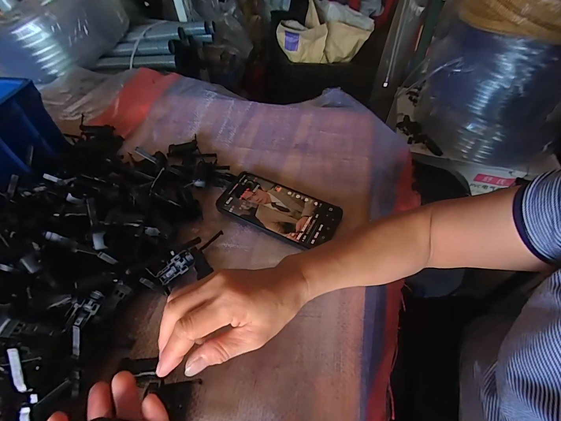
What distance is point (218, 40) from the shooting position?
1096 mm

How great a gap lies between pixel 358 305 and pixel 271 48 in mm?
1387

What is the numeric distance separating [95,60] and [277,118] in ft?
1.811

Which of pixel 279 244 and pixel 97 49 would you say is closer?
pixel 279 244

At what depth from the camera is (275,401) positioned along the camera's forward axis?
0.270 meters

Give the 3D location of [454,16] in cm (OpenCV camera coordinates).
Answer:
(43.2, -48.3, 72.3)

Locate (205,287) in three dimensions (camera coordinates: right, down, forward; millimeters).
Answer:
(-59, 61, 230)

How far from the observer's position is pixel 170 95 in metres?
0.613

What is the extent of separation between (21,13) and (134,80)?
416 mm

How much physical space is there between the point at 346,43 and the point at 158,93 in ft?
2.734

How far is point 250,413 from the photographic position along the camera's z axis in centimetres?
26.7

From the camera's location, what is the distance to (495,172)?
0.819 m

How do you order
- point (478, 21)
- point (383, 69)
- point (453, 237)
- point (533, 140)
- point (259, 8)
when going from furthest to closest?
1. point (259, 8)
2. point (383, 69)
3. point (533, 140)
4. point (478, 21)
5. point (453, 237)

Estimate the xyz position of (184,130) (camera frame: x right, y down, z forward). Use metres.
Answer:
(-0.178, -0.149, 0.539)

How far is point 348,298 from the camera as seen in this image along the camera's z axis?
317 mm

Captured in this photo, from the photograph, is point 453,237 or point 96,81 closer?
point 453,237

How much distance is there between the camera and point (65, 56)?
2.382 ft

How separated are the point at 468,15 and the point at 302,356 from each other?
0.819m

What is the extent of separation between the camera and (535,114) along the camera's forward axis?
68.6 centimetres

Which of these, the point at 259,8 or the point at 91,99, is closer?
the point at 91,99

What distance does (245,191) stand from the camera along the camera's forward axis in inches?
16.45

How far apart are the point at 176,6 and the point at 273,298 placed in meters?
1.001

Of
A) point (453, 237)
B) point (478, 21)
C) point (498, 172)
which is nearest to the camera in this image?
point (453, 237)
